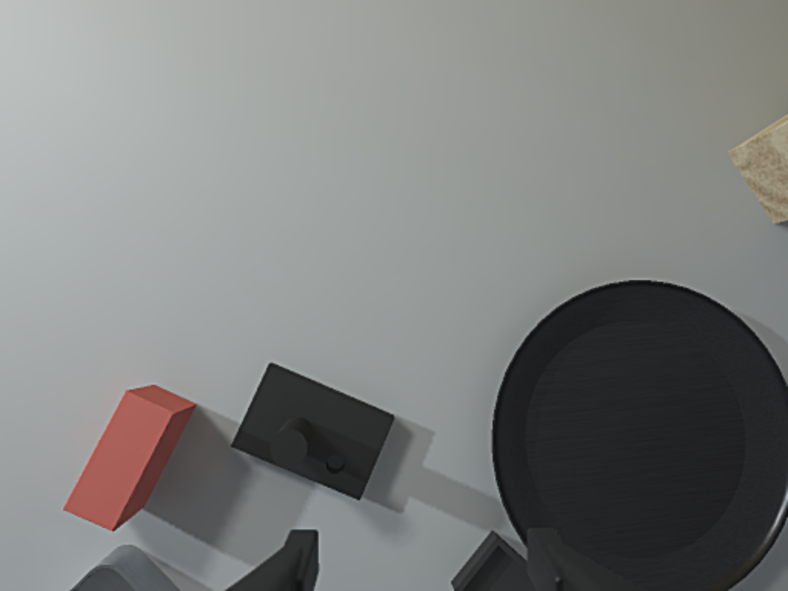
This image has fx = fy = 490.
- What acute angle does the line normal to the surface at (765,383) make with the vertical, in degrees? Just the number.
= 29
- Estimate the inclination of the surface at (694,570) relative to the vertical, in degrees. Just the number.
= 67
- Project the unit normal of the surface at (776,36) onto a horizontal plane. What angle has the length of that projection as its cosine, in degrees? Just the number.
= 90
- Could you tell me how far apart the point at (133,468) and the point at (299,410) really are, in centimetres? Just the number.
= 10.5
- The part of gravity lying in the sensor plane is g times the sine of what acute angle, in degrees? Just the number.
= 8
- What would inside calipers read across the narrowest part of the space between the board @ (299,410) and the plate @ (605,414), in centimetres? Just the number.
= 6.9
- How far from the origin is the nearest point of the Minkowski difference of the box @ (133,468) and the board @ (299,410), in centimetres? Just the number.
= 3.6
